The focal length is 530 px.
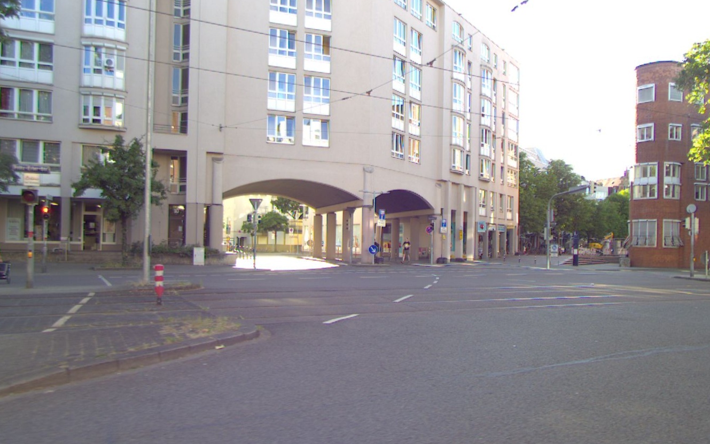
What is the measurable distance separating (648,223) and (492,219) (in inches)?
538

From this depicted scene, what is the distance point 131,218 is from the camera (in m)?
30.4

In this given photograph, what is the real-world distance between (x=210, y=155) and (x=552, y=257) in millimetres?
31489

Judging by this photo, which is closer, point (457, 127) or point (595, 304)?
point (595, 304)

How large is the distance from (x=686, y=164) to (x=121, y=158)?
154ft

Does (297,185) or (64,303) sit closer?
(64,303)

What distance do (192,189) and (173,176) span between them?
2504 millimetres

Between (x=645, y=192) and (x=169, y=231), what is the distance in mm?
40598

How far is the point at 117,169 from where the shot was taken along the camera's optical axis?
24.8m

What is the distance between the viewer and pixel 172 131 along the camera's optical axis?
31.3 m

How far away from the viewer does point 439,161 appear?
43.3 metres

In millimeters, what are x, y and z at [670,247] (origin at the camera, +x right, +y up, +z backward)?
(27987, -2182, -46943)

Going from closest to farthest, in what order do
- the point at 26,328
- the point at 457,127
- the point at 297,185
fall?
the point at 26,328
the point at 297,185
the point at 457,127

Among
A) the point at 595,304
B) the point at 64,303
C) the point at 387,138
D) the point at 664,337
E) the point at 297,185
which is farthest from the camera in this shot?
the point at 297,185

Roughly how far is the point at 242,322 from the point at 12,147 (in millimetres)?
27383

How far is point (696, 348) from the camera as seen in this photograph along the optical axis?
23.6ft

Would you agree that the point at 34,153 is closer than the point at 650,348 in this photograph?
No

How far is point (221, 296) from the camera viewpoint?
38.5 ft

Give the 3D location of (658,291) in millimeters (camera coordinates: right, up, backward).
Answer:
(9089, -2016, -15800)

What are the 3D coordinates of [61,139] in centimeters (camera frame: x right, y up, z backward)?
(-1632, 443, -2922)

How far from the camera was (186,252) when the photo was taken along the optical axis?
30180mm

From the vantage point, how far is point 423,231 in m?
51.8

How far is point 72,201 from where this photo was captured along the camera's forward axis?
31.9 metres
